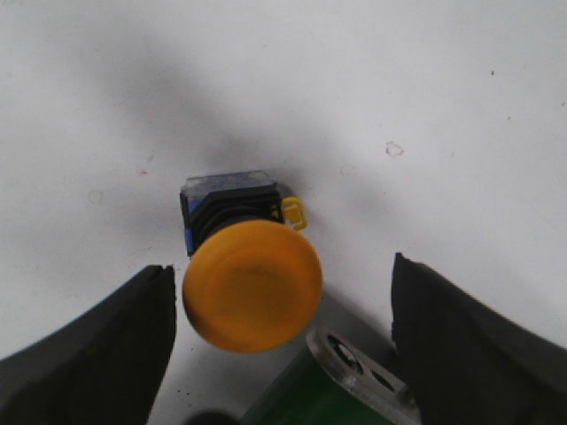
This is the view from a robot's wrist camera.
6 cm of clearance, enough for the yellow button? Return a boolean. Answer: True
